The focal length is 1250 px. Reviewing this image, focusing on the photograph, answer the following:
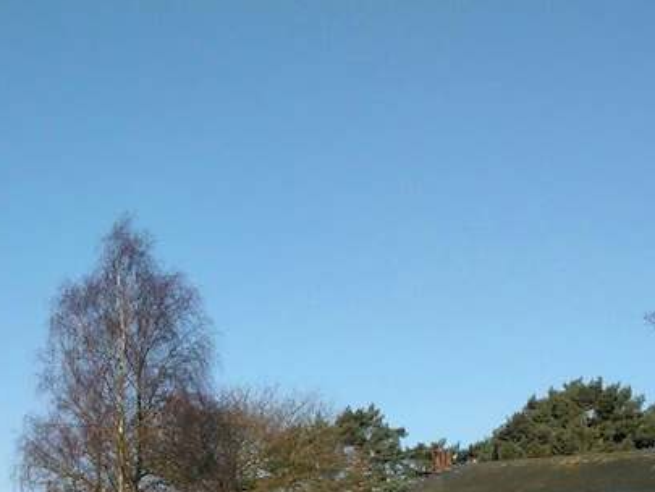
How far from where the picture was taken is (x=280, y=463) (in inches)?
2062

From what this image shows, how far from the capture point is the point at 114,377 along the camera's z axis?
1615 inches

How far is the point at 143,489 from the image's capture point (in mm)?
42073

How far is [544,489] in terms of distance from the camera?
125 ft

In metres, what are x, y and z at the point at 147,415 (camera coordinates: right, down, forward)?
(-5.93, 5.62, 41.43)

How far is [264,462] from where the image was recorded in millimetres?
52288

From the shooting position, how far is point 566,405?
2337 inches

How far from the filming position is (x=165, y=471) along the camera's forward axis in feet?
137

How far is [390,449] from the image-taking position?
6278 cm

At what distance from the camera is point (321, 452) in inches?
2133
